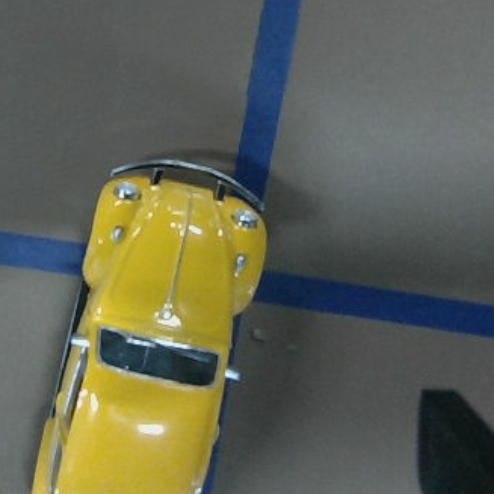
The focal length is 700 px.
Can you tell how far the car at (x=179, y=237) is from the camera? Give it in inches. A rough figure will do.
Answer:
7
